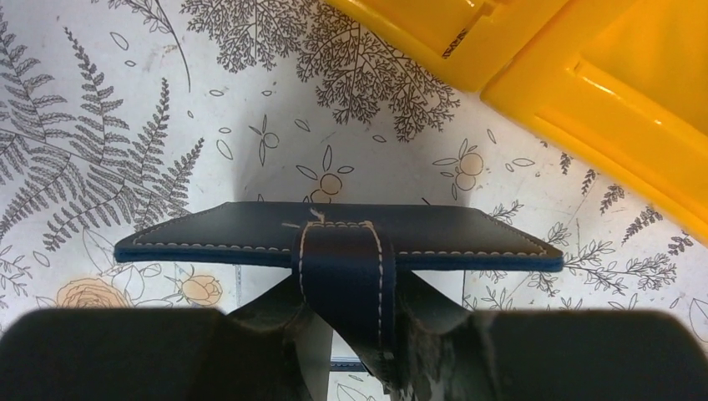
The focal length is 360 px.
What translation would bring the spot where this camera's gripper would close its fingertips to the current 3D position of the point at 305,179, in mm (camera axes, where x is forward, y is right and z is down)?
(8, -22, -29)

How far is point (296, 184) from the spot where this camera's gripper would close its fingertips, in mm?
39

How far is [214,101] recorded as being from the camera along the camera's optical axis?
15.1 centimetres

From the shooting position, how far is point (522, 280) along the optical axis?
6.53 inches

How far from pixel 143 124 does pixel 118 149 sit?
0.017m

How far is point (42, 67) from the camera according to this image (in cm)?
15.0

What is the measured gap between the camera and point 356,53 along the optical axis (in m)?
0.146

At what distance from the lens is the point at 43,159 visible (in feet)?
0.521

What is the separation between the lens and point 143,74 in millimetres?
149

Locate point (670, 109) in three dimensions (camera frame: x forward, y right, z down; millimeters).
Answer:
(145, 127, -39)

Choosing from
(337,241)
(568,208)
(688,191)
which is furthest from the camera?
(568,208)

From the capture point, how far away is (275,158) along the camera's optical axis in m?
0.156

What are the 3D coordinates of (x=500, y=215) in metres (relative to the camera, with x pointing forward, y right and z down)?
(0.159, 0.063, 0.005)

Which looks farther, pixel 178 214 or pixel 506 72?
pixel 178 214

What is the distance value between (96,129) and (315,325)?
5.49 inches

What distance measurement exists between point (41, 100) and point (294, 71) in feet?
0.361

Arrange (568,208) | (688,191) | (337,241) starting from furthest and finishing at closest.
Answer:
(568,208) → (688,191) → (337,241)

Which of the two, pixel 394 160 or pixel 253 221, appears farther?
pixel 394 160

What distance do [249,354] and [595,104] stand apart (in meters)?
0.115

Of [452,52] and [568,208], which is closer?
[452,52]

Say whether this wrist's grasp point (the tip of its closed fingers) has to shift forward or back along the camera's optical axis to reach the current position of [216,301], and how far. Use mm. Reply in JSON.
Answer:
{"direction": "forward", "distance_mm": 23}

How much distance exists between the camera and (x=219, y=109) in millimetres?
152

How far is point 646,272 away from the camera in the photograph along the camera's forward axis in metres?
0.163

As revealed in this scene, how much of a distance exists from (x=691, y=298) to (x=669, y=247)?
0.095ft

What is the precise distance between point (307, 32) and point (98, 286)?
153mm

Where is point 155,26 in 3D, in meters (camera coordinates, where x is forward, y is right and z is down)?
(0.145, -0.082, -0.072)

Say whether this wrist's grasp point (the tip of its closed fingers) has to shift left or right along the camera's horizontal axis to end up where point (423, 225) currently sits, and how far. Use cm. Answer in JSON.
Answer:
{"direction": "right", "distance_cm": 2.4}
